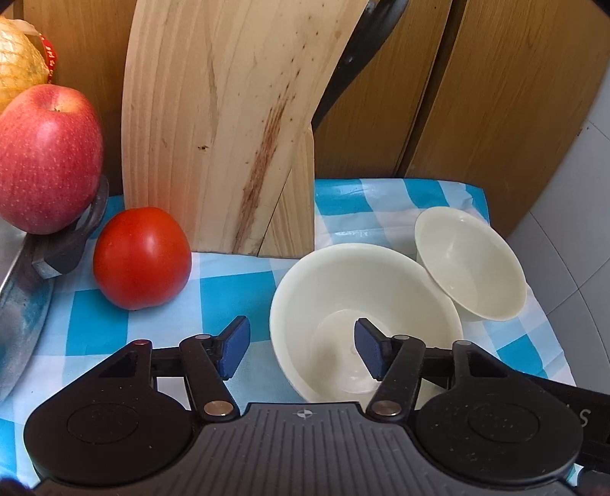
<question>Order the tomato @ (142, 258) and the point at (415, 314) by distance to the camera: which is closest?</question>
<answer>The tomato @ (142, 258)</answer>
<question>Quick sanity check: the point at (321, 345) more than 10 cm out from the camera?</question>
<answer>Yes</answer>
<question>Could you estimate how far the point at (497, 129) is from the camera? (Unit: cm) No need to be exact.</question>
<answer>28 cm</answer>
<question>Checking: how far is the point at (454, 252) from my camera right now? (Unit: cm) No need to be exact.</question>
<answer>24 cm</answer>
